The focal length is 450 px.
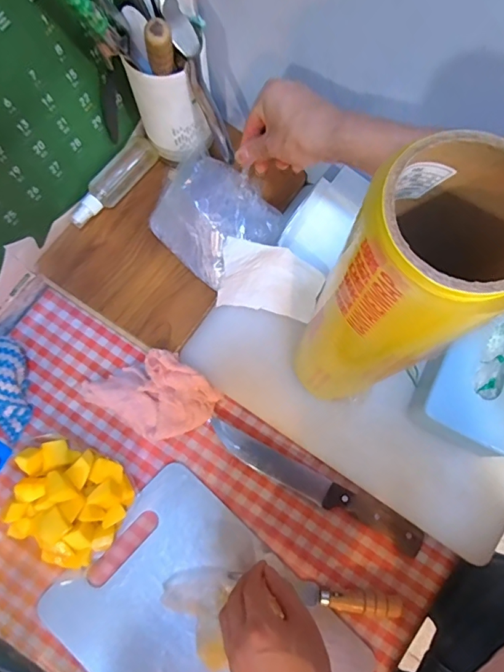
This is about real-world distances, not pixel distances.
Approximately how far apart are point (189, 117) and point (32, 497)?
18.89 inches

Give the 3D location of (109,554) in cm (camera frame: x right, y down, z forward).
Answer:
(-16.9, 26.2, 52.5)

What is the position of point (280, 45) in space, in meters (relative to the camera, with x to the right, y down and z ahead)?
(0.030, -0.301, 0.484)

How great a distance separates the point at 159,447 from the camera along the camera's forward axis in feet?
1.85

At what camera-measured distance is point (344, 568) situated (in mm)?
525

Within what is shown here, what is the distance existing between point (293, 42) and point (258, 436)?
43.4 cm

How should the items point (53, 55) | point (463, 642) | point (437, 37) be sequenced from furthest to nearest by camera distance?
point (463, 642) > point (53, 55) > point (437, 37)

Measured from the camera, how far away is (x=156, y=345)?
1.829 ft

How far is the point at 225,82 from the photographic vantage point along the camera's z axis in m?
0.58

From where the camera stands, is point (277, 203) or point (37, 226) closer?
point (37, 226)

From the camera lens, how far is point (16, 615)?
51.2 cm

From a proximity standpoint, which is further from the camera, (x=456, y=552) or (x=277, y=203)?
(x=277, y=203)

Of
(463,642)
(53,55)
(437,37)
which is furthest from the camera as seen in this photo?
(463,642)

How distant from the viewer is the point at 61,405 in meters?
0.58

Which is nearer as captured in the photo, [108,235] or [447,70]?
[447,70]

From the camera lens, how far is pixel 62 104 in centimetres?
50.9

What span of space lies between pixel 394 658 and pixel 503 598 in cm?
15.1

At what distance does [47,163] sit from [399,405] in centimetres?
50.2

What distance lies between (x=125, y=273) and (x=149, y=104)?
0.20m

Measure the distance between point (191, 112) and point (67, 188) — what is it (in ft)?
0.58

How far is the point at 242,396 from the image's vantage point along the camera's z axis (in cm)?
57.0

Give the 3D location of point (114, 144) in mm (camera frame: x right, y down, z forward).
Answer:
(-177, -245, 597)

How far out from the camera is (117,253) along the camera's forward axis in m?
0.59
